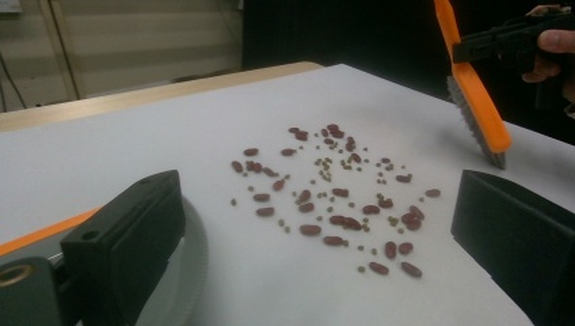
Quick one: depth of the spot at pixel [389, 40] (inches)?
35.8 in
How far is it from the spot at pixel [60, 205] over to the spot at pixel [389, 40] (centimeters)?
93.6 cm
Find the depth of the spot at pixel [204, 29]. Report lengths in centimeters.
153.8 cm
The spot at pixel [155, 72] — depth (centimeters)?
150.3 cm
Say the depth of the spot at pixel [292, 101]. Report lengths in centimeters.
47.4 cm
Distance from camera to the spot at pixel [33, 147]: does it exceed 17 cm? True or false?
true
